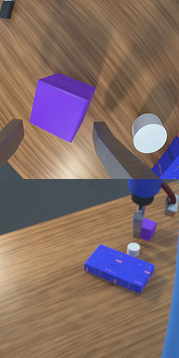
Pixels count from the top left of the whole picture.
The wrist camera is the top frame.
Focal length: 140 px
(1) How far back from the lens is the cylinder @ <148, 133>? Tell me briefly.
Solution: About 0.107 m.
(2) distance from camera to the block @ <61, 105>? Answer in a sentence.
Solution: I'd estimate 0.096 m.
(3) Along the viewing direction, how far away is pixel <67, 125>? Tell me briefly.
Solution: 0.099 m.
(4) What is the direct line distance between the block @ <61, 105> and the plug @ <7, 5>? Tell me briefly.
Solution: Best guess: 0.123 m.
(5) Between pixel <36, 153> and pixel <101, 118>, which is at greater depth? Answer in a sentence.
Solution: That's pixel <36, 153>.
(6) Depth to the plug @ <7, 5>, please. Answer in a sentence.
Solution: The depth is 0.115 m.
(7) How far off is pixel <91, 109> from whoever took this picture? Tell me briefly.
Solution: Depth: 0.134 m.
